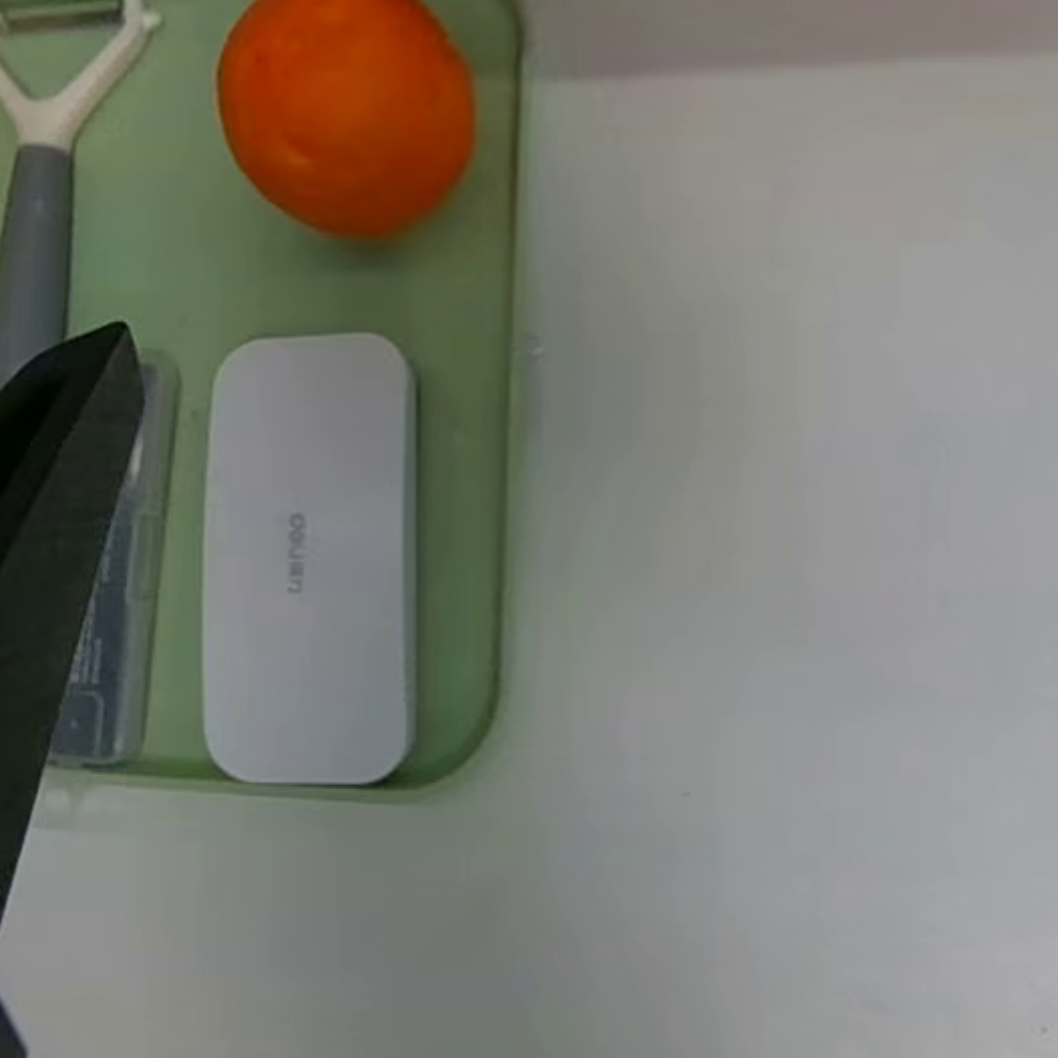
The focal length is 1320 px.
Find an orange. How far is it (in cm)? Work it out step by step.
Location: (346, 103)
Edges: (250, 7), (443, 200)
Size in pixels = √((443 − 250)² + (200 − 7)²) = 273 px
Actual size ≈ 7.5 cm
Depth = focal length × actual size / size in pixels = 1320 × 7.5 / 273 = 36.3 cm
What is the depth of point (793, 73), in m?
0.42
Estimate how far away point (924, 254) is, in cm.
39.8
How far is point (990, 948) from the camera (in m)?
0.35
